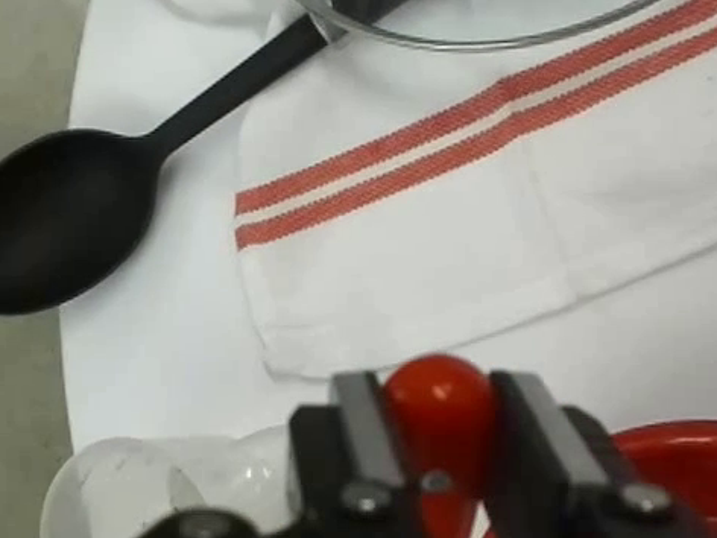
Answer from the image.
Q: What's the range from the camera to pixel column 579, row 502? Answer in m. Number only.
A: 0.132
Q: When you look at this picture and think about how far things are from the camera, which would you say is nearer, pixel column 357, row 329 or pixel column 15, row 405?
A: pixel column 357, row 329
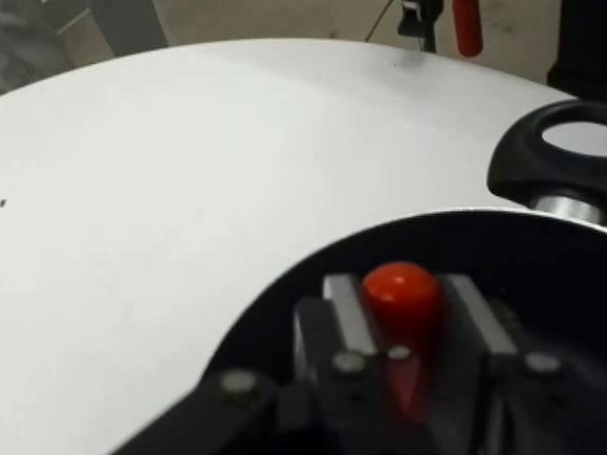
Q: What's the range from the camera to pixel column 192, row 420? Answer in m. Number only.
A: 0.110
